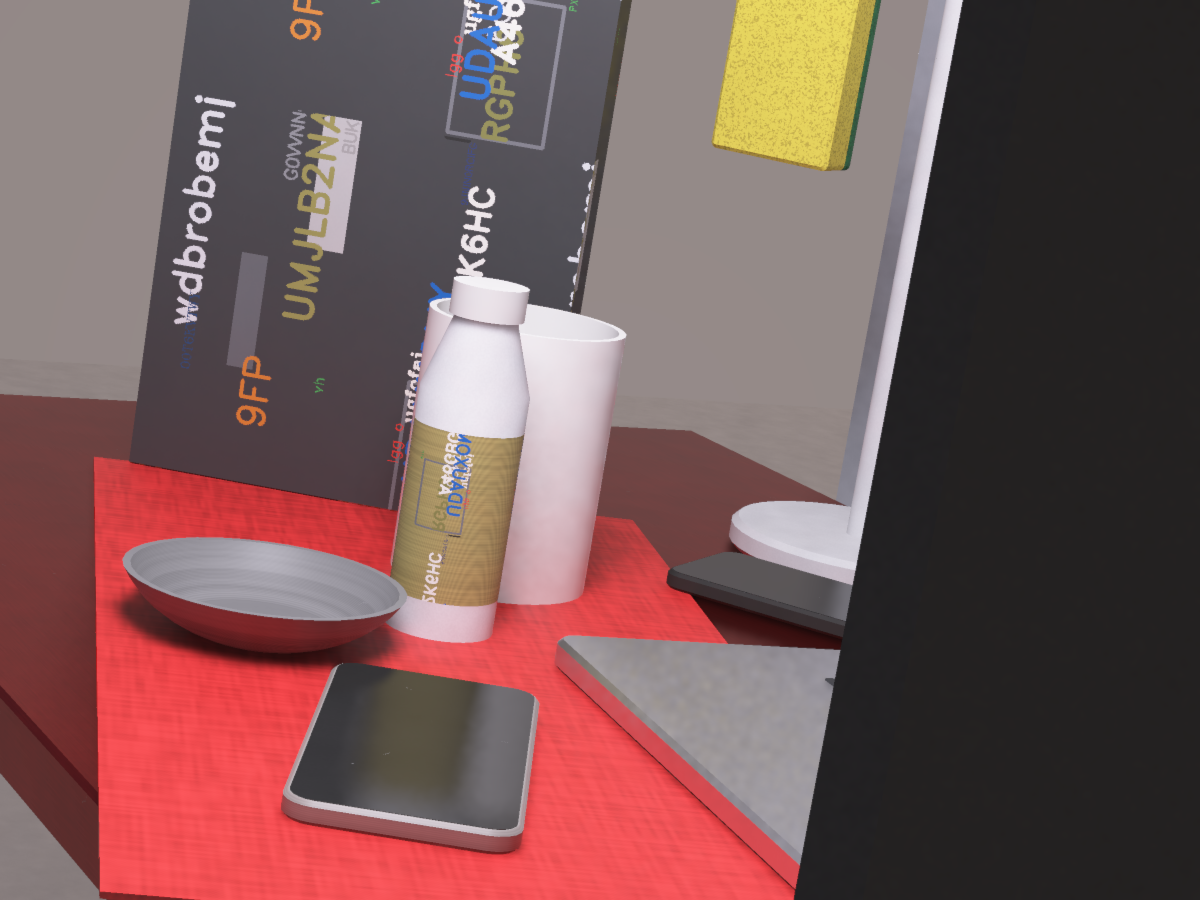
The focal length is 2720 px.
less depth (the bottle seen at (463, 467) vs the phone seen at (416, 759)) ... phone
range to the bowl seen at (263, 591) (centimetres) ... 107.7
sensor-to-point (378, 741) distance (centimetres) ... 91.2
